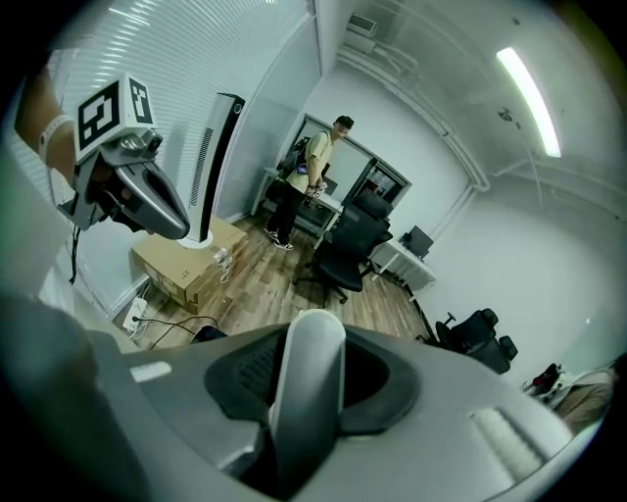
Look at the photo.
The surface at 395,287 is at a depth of 3.07 m.
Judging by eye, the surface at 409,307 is 2.67 m from the camera.
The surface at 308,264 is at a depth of 1.97 m.
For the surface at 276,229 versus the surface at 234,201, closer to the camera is the surface at 234,201.
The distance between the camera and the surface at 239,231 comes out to 1.19 m.
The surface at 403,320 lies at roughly 2.19 m from the camera.
